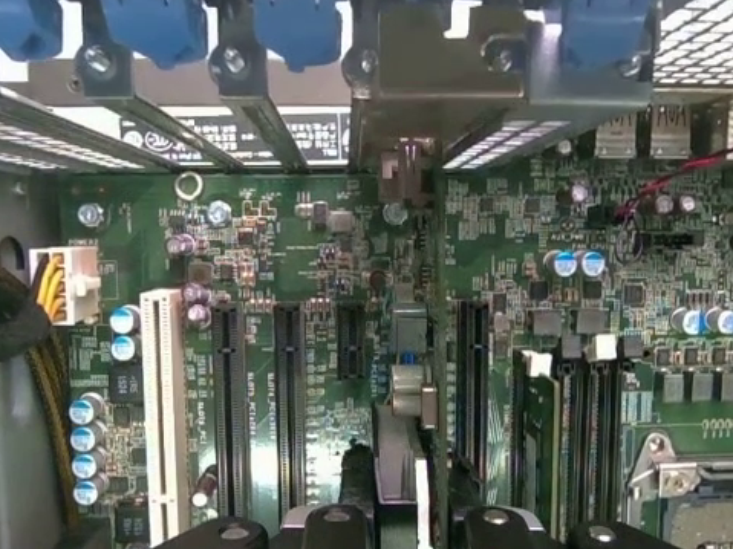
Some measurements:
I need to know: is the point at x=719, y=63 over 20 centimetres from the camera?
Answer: no
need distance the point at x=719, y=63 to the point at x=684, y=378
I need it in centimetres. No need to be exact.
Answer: 11
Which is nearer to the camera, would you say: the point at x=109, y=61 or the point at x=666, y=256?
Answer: point at x=109, y=61
